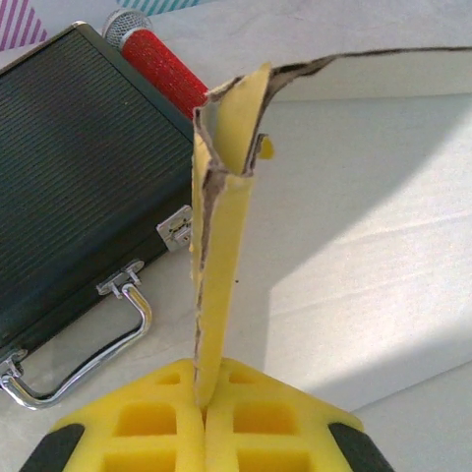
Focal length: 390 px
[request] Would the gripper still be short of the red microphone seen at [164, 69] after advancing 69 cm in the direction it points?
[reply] no
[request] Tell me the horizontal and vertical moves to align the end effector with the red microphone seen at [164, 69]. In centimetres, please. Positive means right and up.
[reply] -3.2, 5.8
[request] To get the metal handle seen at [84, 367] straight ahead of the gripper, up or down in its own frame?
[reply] down
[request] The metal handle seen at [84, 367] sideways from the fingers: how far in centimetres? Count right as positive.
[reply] -8.0
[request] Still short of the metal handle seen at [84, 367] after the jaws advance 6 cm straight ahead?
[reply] yes
